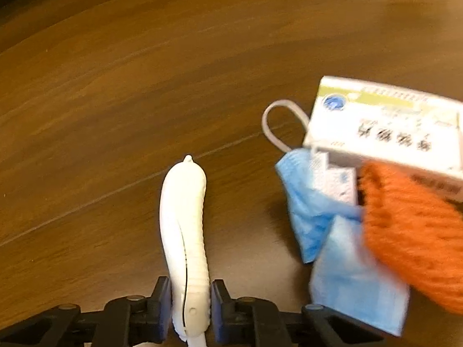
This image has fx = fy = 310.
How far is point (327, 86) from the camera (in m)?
0.20
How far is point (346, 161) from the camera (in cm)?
17.8
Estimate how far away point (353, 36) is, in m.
0.27
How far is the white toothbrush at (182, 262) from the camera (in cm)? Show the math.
Actual size ≈ 1.9 cm
Edges: (166, 263), (207, 262)
Size in the image = √((207 − 166)² + (263 − 262)²) = 41 px
Depth = focal length × actual size / size in the image = 310 × 1.9 / 41 = 14.4 cm
